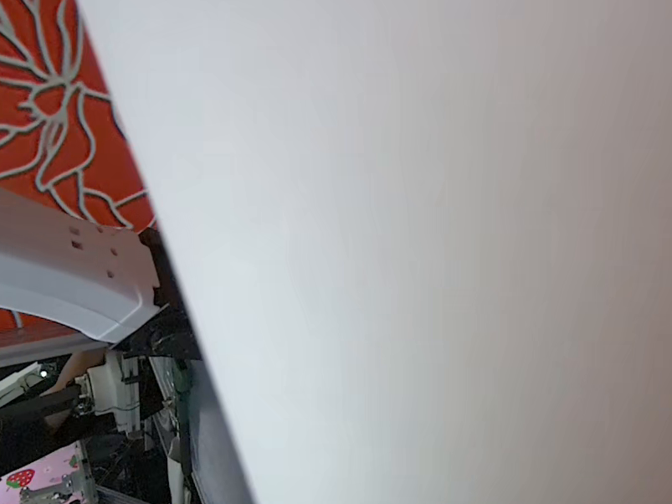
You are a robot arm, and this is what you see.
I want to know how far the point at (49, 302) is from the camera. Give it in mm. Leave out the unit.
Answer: 354
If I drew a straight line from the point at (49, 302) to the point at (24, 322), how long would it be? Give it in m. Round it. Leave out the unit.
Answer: 0.47
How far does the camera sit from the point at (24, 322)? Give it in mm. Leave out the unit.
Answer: 755
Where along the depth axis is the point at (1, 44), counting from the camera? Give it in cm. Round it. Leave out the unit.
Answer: 61
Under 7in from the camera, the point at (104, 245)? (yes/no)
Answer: No
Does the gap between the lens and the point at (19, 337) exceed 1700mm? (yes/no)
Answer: No
